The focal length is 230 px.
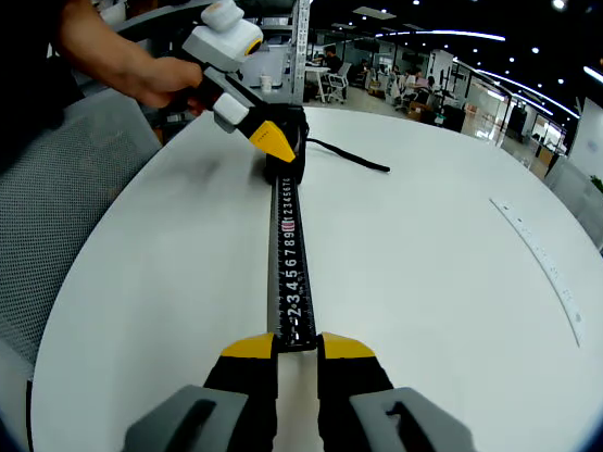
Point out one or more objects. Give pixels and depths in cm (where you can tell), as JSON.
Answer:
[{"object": "grey mesh chair", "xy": [25, 220]}, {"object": "blade", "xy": [293, 267], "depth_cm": 16.0}, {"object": "case", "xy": [288, 140], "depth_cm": 22.9}]

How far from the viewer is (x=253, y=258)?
18.3 cm

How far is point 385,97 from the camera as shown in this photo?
183.93 inches

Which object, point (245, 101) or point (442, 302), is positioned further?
point (245, 101)

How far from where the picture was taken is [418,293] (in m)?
0.16

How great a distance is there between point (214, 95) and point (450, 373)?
0.32 m

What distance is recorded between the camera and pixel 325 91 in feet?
12.69

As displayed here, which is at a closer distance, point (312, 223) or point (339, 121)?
point (312, 223)

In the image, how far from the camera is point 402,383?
11.0cm

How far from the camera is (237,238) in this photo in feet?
0.65

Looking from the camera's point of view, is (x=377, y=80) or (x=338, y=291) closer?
(x=338, y=291)

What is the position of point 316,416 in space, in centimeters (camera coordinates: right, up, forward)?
(0.9, -10.7, 9.6)

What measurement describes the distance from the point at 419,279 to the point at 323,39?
627.4 centimetres

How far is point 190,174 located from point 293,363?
26.3cm

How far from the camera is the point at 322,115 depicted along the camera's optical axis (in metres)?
0.52

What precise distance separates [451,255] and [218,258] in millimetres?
220

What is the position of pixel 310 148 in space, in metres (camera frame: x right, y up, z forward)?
(0.014, 0.125, 0.355)

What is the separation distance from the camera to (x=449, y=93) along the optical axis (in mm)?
3784
